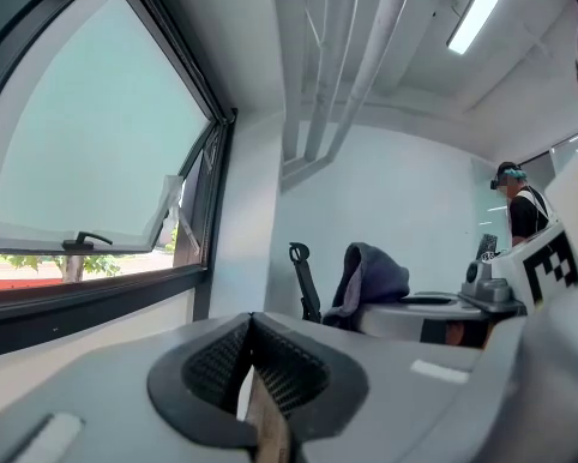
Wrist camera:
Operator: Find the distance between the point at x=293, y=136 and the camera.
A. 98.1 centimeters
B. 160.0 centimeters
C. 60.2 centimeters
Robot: B
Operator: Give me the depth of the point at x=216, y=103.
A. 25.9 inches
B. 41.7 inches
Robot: A
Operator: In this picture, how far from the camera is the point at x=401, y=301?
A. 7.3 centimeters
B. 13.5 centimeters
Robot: B
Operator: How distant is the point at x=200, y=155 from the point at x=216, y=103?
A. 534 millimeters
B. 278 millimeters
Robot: B
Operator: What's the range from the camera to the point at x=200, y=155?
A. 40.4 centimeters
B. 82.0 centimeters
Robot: B
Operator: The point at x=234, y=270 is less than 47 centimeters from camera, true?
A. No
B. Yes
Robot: A
